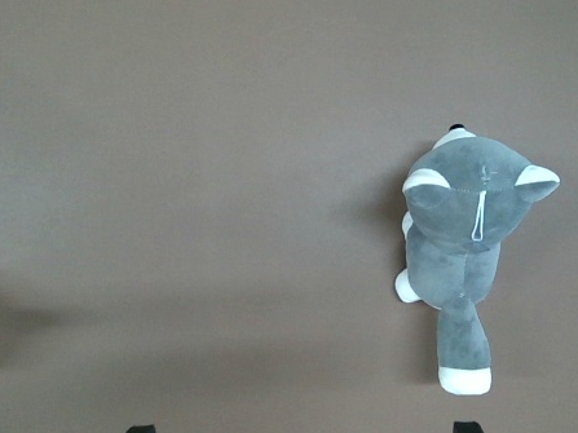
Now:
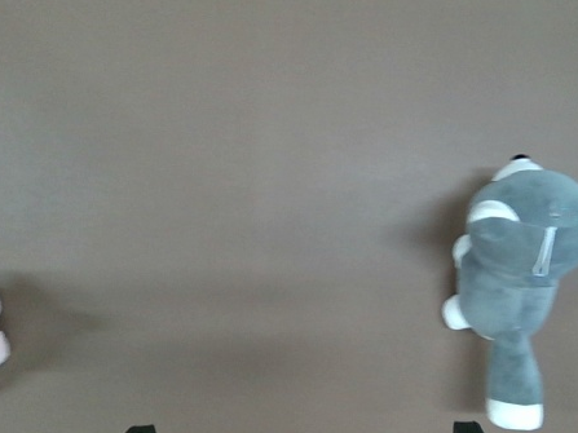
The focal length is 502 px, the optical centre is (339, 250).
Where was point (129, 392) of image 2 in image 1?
[88, 386]
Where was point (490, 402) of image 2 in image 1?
[441, 370]
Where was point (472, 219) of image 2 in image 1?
[404, 188]
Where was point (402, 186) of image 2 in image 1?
[347, 164]
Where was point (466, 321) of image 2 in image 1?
[415, 293]
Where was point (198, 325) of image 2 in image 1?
[152, 314]
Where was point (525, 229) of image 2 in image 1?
[457, 195]
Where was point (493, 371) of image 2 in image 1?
[442, 339]
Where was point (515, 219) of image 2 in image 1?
[445, 185]
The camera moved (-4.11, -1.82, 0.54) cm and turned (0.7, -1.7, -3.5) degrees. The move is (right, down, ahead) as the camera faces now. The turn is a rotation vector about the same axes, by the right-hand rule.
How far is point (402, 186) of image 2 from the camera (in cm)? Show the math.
In image 1: (347, 164)
Lens distortion: small
Corrected for the turn = (347, 164) rotated by (-0.7, 1.7, 3.5) degrees = (367, 171)
Disparity in x = 367 - 402 = -35 px
Pixels from centre = 367 - 339 = 28 px
Depth = (focal length * move right - pixels from centre * move ahead) / disparity = (502 * (-4.11) - 28 * 0.54) / (-35) = (-2063.22 - 15.12) / (-35) = -2078.34 / (-35) = 59.4 cm
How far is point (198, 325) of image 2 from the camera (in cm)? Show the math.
In image 1: (152, 314)
Lens distortion: small
Corrected for the turn = (152, 314) rotated by (-0.7, 1.7, 3.5) degrees = (165, 309)
Disparity in x = 165 - 198 = -33 px
Pixels from centre = 165 - 339 = -174 px
Depth = (focal length * move right - pixels from centre * move ahead) / disparity = (502 * (-4.11) - (-174) * 0.54) / (-33) = (-2063.22 - (-93.96)) / (-33) = -1969.26 / (-33) = 59.7 cm
